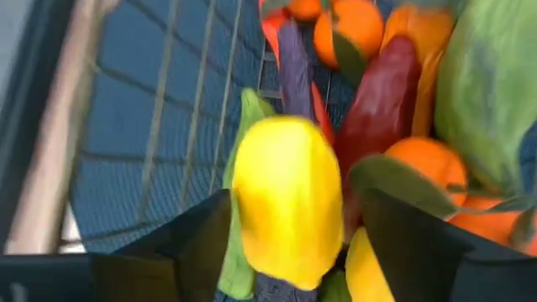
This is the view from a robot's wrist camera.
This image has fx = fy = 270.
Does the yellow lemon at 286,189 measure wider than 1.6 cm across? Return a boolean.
true

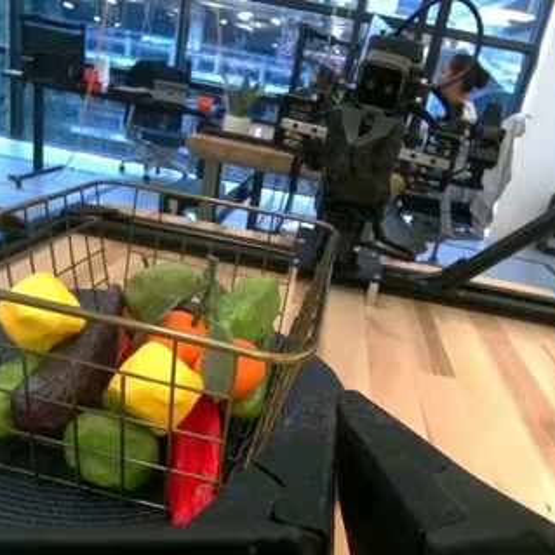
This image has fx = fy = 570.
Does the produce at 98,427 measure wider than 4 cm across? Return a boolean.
true

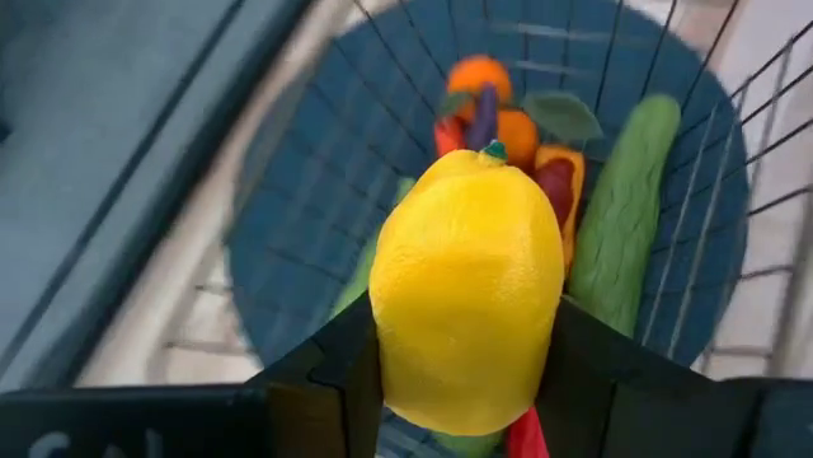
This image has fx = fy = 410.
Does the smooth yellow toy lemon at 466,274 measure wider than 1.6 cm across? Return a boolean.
true

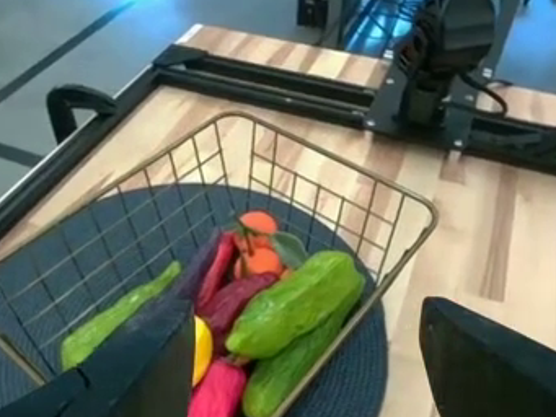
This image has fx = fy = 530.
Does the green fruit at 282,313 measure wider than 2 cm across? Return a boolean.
true

